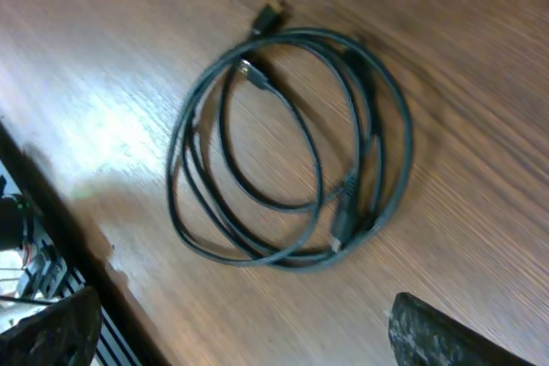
| Euclidean distance to the coil at (175,176) from fingertips | 23.8 centimetres |
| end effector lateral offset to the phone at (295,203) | phone not found |
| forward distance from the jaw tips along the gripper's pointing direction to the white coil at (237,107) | not found |
